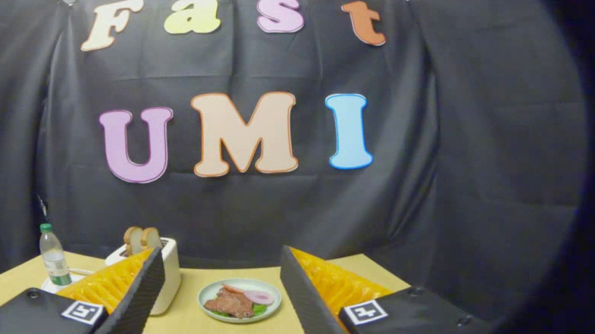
<question>How far back from the lens is point (411, 182)?
(A) 338 cm (B) 652 cm (C) 91 cm (D) 176 cm</question>
<answer>C</answer>
<question>How far back from the lens is point (334, 140)?
(A) 89 cm (B) 298 cm (C) 163 cm (D) 547 cm</question>
<answer>A</answer>
<question>How far back from the lens is point (393, 154)?
(A) 90 cm (B) 59 cm</question>
<answer>A</answer>
<question>How far back from the lens is point (377, 101)?
(A) 302 cm (B) 92 cm (C) 549 cm (D) 166 cm</question>
<answer>B</answer>
<question>How far back from the lens is point (144, 9)?
(A) 215 cm (B) 125 cm (C) 73 cm</question>
<answer>C</answer>
<question>How far back from the lens is point (217, 179)?
(A) 149 cm (B) 271 cm (C) 45 cm (D) 81 cm</question>
<answer>D</answer>
